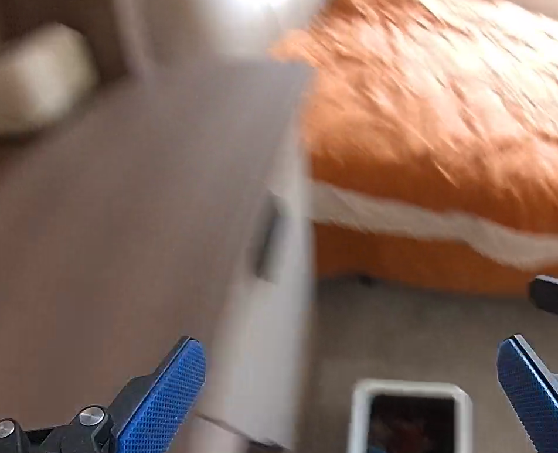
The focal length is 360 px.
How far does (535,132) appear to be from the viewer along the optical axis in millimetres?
684

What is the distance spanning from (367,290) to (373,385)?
17.92 inches

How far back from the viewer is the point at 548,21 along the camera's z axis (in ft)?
4.389

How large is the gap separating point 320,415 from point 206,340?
0.781 m

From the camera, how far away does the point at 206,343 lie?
16.8 cm

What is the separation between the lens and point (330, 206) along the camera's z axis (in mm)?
716

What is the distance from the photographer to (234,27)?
2.051ft

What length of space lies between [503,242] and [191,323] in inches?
26.65

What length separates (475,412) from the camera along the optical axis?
2.439ft

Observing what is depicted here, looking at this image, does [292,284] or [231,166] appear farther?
[292,284]

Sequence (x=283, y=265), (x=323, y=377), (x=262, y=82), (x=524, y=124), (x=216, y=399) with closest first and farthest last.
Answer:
1. (x=216, y=399)
2. (x=262, y=82)
3. (x=283, y=265)
4. (x=524, y=124)
5. (x=323, y=377)

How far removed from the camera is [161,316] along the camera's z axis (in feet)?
0.591

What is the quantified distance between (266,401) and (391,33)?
115.9cm

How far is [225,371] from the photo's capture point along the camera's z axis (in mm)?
171

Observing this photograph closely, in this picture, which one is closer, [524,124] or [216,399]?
[216,399]

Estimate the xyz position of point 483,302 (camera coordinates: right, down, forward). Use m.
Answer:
(0.606, 0.227, 0.943)

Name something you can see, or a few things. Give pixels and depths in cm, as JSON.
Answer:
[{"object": "white square trash bin", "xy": [410, 436], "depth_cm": 66.6}, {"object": "orange bed", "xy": [492, 132], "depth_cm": 68.2}]

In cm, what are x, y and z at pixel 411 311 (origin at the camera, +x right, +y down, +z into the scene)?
(37.4, 24.5, 96.7)
